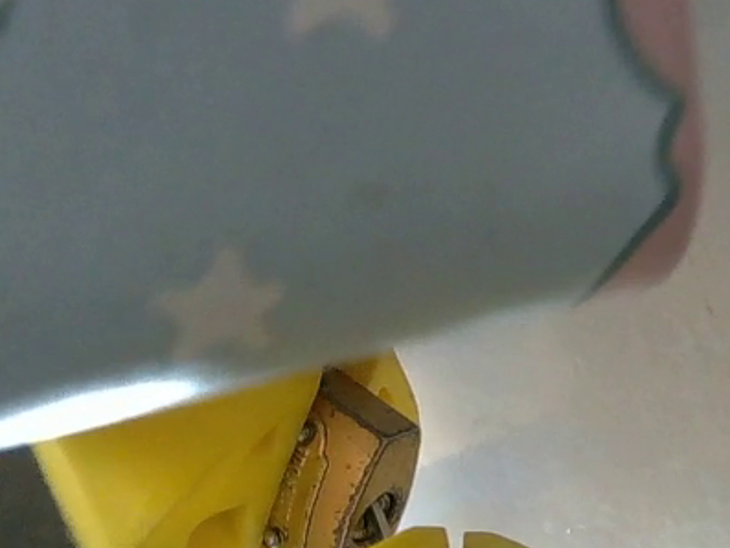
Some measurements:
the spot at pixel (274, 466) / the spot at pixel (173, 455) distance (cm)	1.7
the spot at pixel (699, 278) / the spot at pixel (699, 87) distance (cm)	2.8
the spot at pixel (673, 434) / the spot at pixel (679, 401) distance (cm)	0.7
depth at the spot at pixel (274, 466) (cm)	10.3
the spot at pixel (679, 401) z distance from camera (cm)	11.4
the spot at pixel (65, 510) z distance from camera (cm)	8.8
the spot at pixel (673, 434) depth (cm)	11.7
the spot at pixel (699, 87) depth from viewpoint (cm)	9.5
